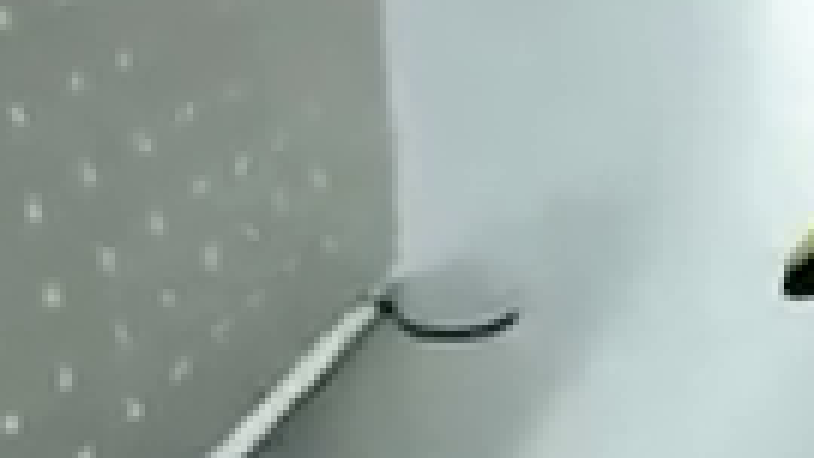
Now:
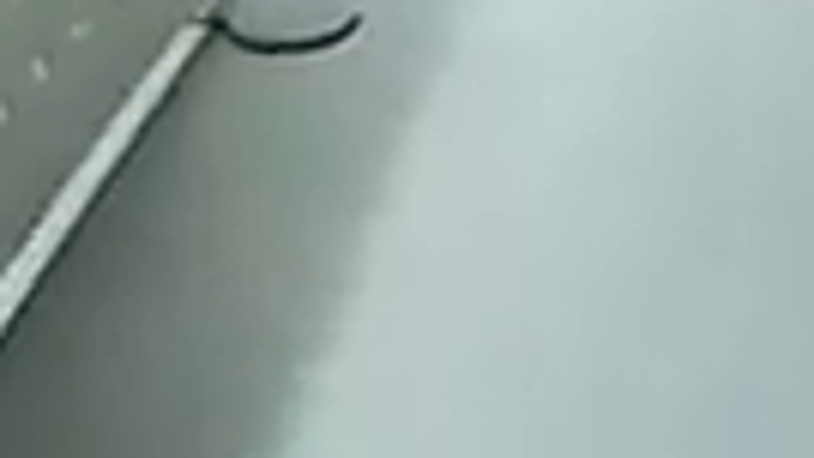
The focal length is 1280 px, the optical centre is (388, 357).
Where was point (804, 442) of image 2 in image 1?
out of view
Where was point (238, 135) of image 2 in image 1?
[390, 409]
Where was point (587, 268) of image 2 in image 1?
out of view
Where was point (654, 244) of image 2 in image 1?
out of view
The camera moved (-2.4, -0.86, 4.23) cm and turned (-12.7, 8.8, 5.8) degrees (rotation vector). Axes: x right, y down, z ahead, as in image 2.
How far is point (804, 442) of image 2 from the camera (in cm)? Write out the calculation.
Match in image 1: out of view, so can't triangulate
Depth ≈ 29.0 cm
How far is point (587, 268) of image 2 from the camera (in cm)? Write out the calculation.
Match in image 1: out of view, so can't triangulate
Depth ≈ 34.4 cm
